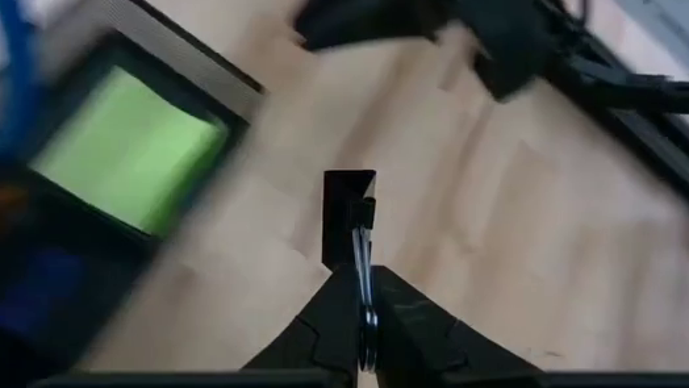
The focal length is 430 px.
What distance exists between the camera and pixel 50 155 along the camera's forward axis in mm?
224

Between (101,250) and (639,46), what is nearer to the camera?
(101,250)

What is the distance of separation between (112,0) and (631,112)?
19.15 inches

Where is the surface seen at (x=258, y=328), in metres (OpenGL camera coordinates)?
(-0.053, -0.082, -0.254)

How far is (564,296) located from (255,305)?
0.264 metres

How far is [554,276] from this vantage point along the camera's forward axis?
0.366 m

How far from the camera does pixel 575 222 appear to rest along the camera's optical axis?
39.5 centimetres

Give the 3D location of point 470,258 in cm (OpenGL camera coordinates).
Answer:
(9.8, -5.1, -33.6)

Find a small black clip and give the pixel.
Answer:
(347,212)

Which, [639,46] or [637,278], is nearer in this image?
[637,278]

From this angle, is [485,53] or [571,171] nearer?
[485,53]

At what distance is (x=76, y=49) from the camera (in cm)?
23.8

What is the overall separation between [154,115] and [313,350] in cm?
23.3

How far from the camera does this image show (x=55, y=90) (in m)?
0.236

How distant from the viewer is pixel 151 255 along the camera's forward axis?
237 millimetres

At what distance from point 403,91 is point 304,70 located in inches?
3.37

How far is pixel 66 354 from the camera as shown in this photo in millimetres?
206

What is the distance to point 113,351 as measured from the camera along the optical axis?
217 mm
